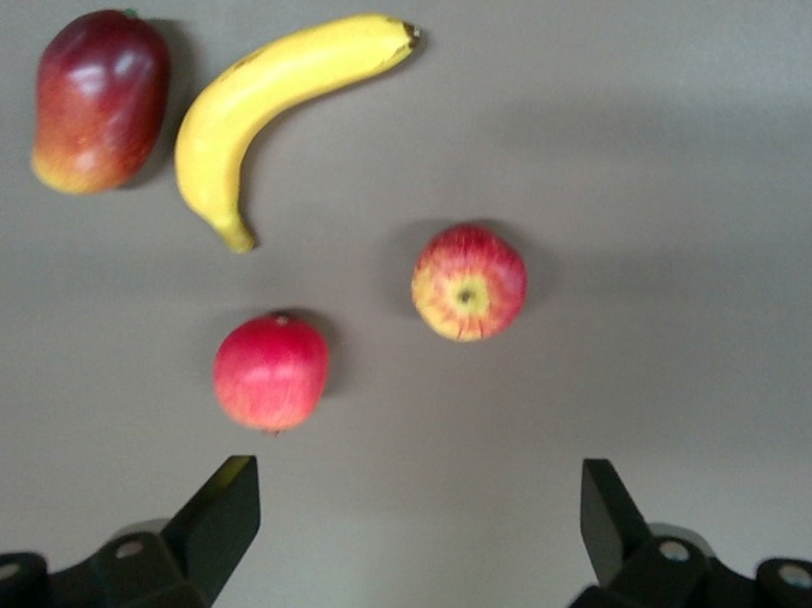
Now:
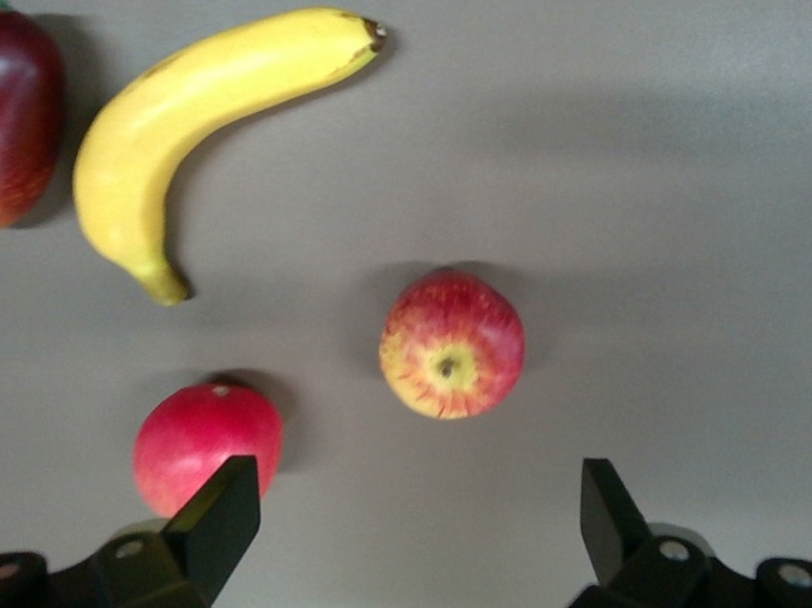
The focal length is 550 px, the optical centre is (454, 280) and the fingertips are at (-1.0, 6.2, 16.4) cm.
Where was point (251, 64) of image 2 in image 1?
[317, 58]
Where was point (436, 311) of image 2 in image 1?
[457, 251]
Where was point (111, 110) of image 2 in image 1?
[209, 93]
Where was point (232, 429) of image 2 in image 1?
[292, 349]
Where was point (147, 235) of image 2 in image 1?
[228, 193]
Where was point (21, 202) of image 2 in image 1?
[134, 166]
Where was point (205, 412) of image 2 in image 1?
[271, 336]
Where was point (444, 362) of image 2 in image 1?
[463, 292]
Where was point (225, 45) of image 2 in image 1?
[298, 43]
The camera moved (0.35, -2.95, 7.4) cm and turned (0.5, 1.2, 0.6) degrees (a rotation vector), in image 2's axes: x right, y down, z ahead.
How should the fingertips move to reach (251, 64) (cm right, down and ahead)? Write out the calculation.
Match in image 1: (317, 58)
Lens distortion: small
With the camera's turn undone = (317, 58) rotated by (-0.5, -1.2, -0.6) degrees = (303, 64)
Parallax in x = 303 − 251 = 52 px
Pixels from centre = 303 − 454 = -151 px
Depth = (focal length × move right − pixels from centre × move ahead) / parallax = (550 × 0.35 − (-151) × 7.4) / 52 = (192.5 − (-1117.4)) / 52 = 1309.9 / 52 = 25.2 cm
Right of the camera = (x − centre x) × depth / focal length = (251 − 454) × 25.2 / 550 = -9.3 cm
Down from the camera = (y − centre y) × depth / focal length = (64 − 280) × 25.2 / 550 = -9.9 cm
From the fingertips = (right, down, depth) − fingertips = (-9.3, -9.9, 25.2) − (-1.0, 6.2, 16.4) = (-8.3, -16.1, 8.8) cm
Would closing now pinch that exact spot? no
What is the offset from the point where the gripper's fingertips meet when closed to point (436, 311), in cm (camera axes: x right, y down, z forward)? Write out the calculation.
Match in image 1: (457, 251)
Lens distortion: small
With the camera's turn undone = (457, 251) rotated by (-0.5, -1.2, -0.6) degrees = (445, 256)
Parallax in y = 256 − 311 = -55 px
Pixels from centre = 256 − 280 = -24 px
Depth = (focal length × move down − pixels from centre × move ahead) / parallax = (550 × (-2.95) − (-24) × 7.4) / (-55) = (-1622.5 − (-177.6)) / (-55) = -1444.9 / (-55) = 26.3 cm
Right of the camera = (x − centre x) × depth / focal length = (436 − 454) × 26.3 / 550 = -0.9 cm
Down from the camera = (y − centre y) × depth / focal length = (311 − 280) × 26.3 / 550 = 1.5 cm
From the fingertips = (right, down, depth) − fingertips = (-0.9, 1.5, 26.3) − (-1.0, 6.2, 16.4) = (0.1, -4.7, 9.9) cm
Would closing now pinch that exact spot? no
